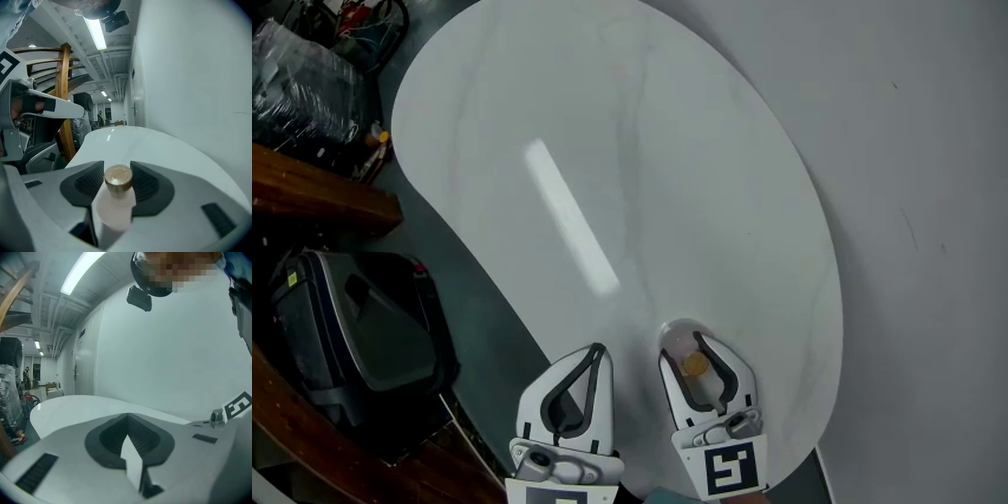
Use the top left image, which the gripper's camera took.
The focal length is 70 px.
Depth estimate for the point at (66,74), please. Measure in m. Approx. 0.801 m
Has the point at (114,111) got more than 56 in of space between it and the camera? Yes
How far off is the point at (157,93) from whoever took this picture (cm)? Approx. 57.2 cm
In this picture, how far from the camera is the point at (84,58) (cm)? Approx. 102.4 cm
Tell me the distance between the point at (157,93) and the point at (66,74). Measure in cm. Approx. 131.7 cm
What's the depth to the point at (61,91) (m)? Approx. 0.746 m
